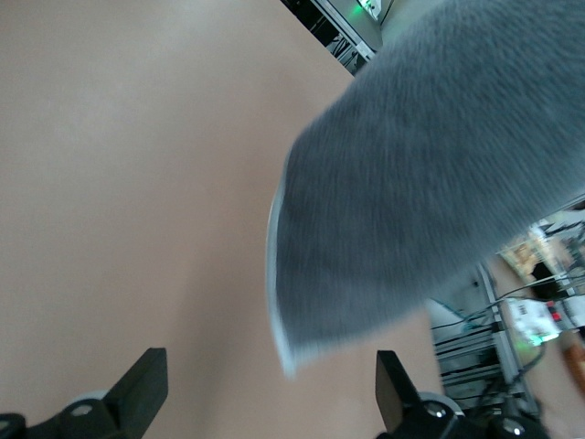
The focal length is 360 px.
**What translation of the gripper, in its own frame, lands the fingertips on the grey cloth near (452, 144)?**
Right 3.2 in, then up 3.9 in, then forward 0.1 in.

